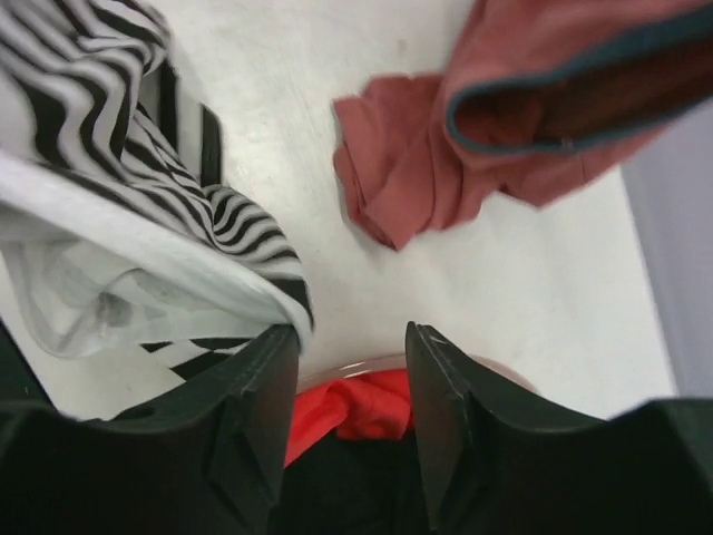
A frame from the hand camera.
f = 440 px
<question>Should the gripper move to the right or to the left in order to pull away from the red cloth seen at (412, 178)?
[A] left
[B] right</question>
<answer>A</answer>
<question>Please state how far the red cloth seen at (412, 178) has to travel left/right, up/down and forward/back, in directions relative to the camera, to get to the black garment seen at (348, 487).
[A] 6 cm to the left / 28 cm up / 2 cm back
[B] 6 cm to the right / 28 cm down / 2 cm back
[C] 6 cm to the left / 28 cm down / 2 cm back
[D] 6 cm to the right / 28 cm up / 2 cm back</question>
<answer>C</answer>
